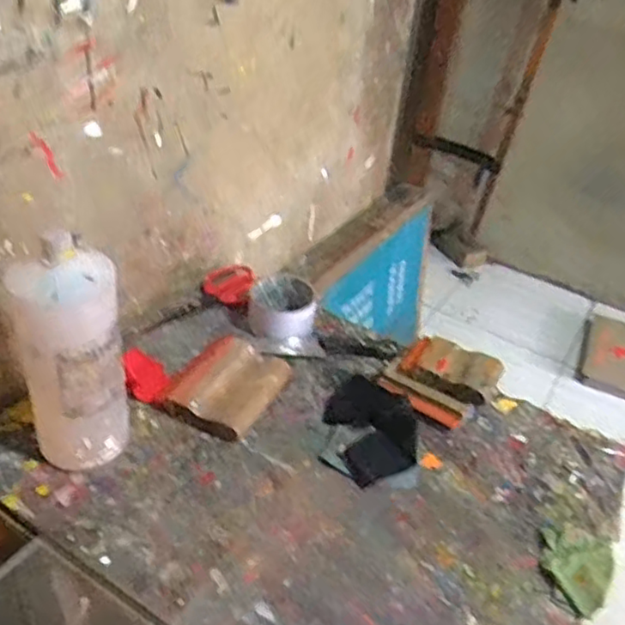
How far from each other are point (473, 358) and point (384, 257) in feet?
1.720

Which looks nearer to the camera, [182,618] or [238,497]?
[182,618]

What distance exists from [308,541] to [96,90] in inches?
18.34

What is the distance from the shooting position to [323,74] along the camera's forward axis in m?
0.941

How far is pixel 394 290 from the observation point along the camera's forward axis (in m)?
1.310

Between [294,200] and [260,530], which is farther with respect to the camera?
[294,200]

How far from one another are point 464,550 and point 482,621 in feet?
0.208

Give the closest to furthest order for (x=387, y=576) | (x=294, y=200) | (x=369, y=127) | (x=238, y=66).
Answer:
(x=387, y=576), (x=238, y=66), (x=294, y=200), (x=369, y=127)

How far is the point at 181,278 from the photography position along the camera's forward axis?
0.843 metres

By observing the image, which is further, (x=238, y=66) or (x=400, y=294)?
(x=400, y=294)

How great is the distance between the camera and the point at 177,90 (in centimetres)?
70.4

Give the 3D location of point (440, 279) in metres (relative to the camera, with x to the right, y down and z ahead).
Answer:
(0.406, -0.104, 2.024)

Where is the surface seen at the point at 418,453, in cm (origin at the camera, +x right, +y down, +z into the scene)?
(10.9, 14.5, 65.7)

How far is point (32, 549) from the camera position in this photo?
557mm

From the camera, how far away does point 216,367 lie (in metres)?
0.710

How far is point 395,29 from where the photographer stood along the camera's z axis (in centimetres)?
106.4

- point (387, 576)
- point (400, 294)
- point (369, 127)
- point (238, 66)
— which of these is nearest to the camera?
point (387, 576)

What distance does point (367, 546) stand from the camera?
22.63 inches

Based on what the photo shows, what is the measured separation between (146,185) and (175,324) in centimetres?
17.4

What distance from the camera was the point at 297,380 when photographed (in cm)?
72.7

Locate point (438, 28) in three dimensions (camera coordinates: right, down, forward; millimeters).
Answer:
(348, -784, 1769)

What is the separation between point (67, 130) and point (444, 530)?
1.690 ft

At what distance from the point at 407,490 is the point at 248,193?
19.02 inches
